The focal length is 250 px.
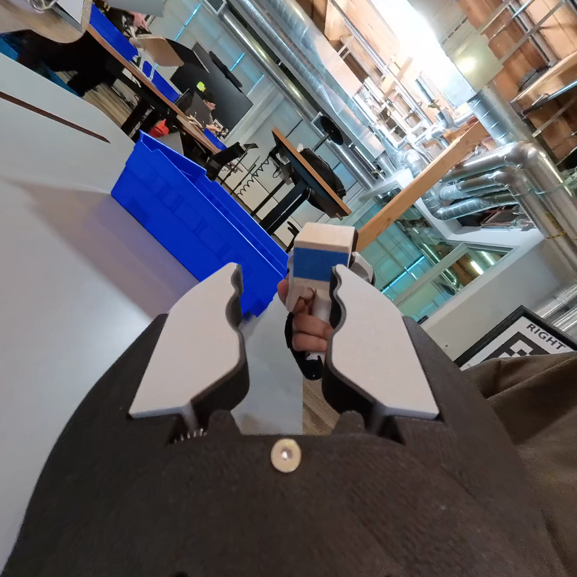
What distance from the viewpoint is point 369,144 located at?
4.74 metres

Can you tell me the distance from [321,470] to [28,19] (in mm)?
395

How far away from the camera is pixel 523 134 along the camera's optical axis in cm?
214.1

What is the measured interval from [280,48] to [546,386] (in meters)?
6.22

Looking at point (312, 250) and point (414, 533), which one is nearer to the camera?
point (414, 533)

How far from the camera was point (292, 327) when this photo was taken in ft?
0.94

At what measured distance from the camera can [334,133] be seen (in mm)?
2988

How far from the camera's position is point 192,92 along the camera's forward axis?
135.08 inches

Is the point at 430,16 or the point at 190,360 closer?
the point at 190,360

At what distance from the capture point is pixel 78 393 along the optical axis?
0.525 ft

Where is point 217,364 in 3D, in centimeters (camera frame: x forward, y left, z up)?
(7.4, 2.1, -2.2)

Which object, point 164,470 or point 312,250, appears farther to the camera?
point 312,250

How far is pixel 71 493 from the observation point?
0.160 feet

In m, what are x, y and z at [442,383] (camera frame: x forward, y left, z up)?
(0.069, -0.042, -0.026)

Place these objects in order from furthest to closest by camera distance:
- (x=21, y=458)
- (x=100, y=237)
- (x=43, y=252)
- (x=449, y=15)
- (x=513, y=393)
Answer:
(x=449, y=15) → (x=513, y=393) → (x=100, y=237) → (x=43, y=252) → (x=21, y=458)

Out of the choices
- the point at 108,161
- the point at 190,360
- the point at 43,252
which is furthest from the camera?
the point at 108,161

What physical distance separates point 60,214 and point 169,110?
9.595 ft

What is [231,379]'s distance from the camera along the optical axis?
70mm

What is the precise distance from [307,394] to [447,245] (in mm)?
4355

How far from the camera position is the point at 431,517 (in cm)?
4.3

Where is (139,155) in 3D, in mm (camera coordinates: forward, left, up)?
(342, 204, 183)

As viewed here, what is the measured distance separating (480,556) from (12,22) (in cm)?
49.2

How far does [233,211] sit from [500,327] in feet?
2.93
